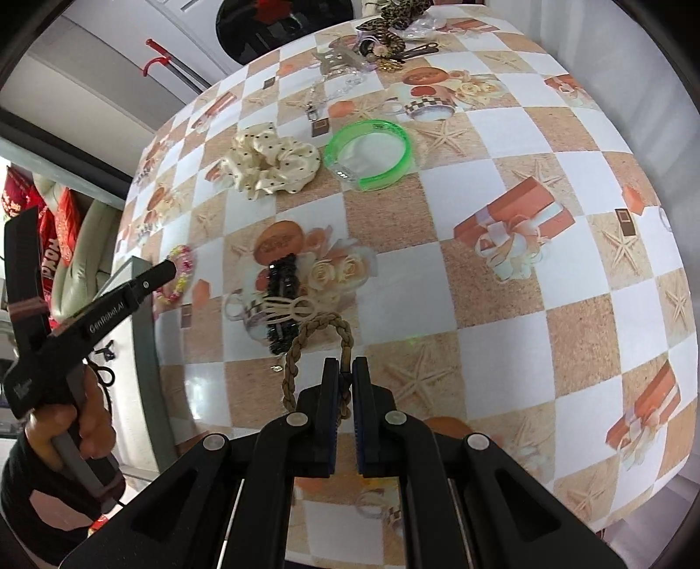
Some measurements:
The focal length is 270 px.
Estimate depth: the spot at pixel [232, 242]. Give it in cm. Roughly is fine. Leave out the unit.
25
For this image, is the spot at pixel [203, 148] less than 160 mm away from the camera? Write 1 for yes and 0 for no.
0
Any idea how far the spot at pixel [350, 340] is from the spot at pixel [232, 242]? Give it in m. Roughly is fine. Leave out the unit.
0.18
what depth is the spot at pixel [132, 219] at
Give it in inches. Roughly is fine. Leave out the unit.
15
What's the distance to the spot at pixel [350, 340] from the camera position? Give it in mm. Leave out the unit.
134
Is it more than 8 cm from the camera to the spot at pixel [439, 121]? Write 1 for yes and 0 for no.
1
